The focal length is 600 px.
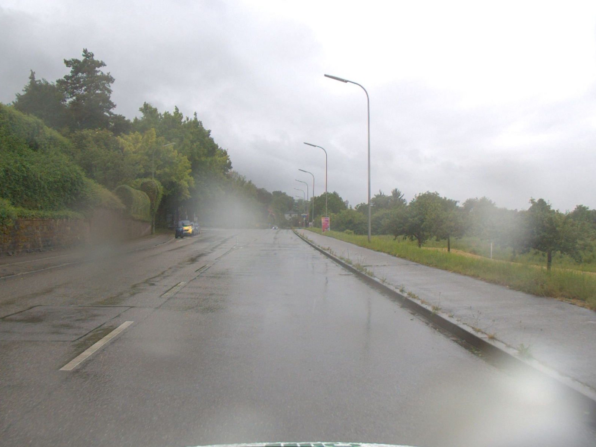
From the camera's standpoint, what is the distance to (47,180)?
26.7 meters

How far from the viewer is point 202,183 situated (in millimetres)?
70604

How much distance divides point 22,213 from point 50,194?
4.57 meters

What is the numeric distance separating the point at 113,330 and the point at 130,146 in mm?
58502

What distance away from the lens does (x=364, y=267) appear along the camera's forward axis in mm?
18095

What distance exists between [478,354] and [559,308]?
3.09m

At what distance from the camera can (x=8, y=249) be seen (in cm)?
2130

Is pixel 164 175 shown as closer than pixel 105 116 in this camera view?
Yes

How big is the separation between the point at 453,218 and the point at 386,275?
164 feet

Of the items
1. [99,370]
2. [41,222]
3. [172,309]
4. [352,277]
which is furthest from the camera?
[41,222]

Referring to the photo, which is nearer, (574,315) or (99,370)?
(99,370)

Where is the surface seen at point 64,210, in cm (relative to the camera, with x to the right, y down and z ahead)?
(-1129, -60, 2876)

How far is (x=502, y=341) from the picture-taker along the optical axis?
24.5 ft

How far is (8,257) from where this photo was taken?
2062cm

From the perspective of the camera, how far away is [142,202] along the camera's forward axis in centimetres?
4777

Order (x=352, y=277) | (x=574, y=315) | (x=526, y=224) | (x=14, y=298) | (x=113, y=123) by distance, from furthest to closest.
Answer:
(x=113, y=123)
(x=526, y=224)
(x=352, y=277)
(x=14, y=298)
(x=574, y=315)

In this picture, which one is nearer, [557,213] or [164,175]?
[557,213]

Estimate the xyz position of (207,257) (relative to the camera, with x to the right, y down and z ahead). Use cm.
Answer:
(-364, 132, 2416)

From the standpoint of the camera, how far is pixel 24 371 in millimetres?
5865

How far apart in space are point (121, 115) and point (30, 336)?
65152 mm

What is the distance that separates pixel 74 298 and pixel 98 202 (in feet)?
70.2

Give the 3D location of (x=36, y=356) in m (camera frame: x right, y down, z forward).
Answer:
(-2.87, 1.40, 6.54)

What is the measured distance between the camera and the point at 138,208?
45149 millimetres
